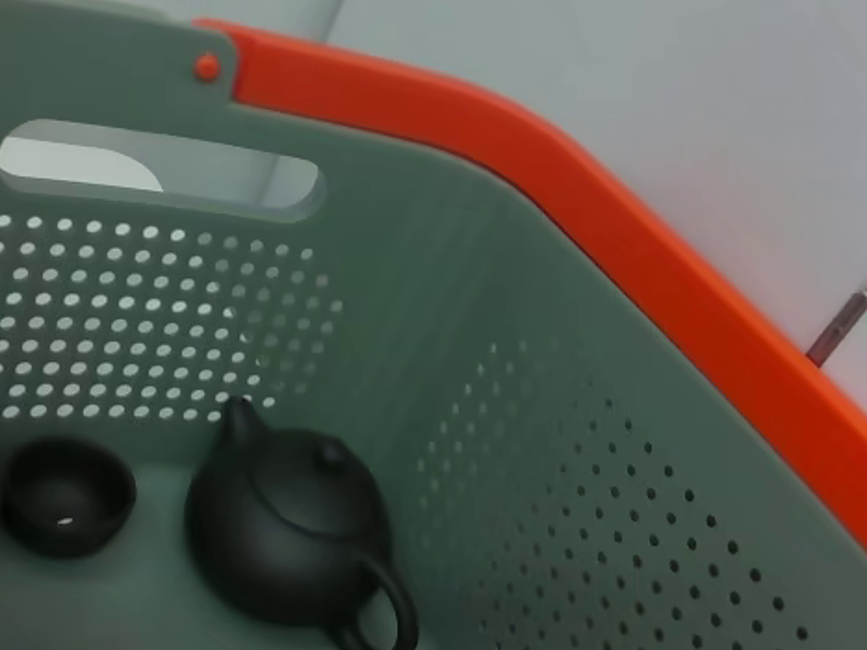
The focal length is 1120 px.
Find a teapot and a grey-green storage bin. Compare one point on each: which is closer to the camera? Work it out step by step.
Teapot: at (286, 517), depth ≈ 40.5 cm
Grey-green storage bin: at (650, 526), depth ≈ 35.0 cm
Comparison: 35.0 < 40.5
Closer: grey-green storage bin
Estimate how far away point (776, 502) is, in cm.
31.3
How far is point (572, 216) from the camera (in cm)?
38.3
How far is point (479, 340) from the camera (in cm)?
41.9
